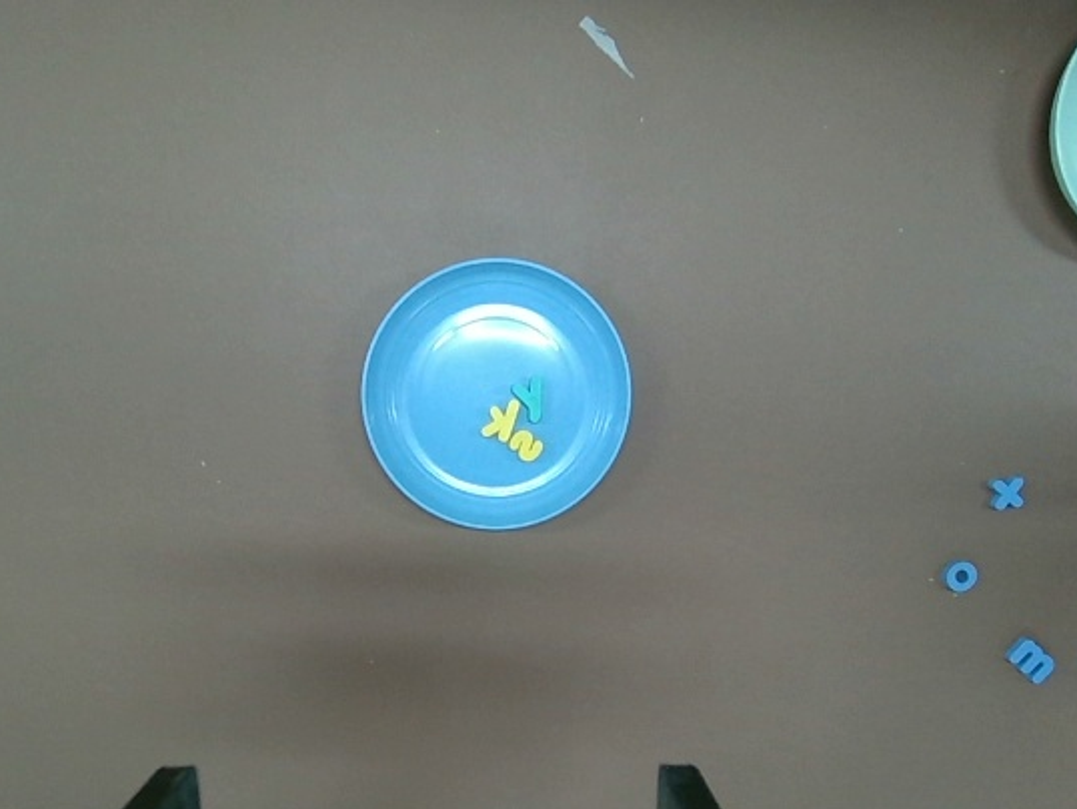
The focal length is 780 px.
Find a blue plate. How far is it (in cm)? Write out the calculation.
Pixel: (495, 371)
Endpoints: (496, 259), (496, 529)
Span in the image = 529 - 259 = 270 px
True span ≈ 19.9 cm
Distance = focal length · true span / span in the image = 780 · 19.9 / 270 = 57.5 cm
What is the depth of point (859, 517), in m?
0.617
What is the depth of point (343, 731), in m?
0.632
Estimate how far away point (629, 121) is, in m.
0.565
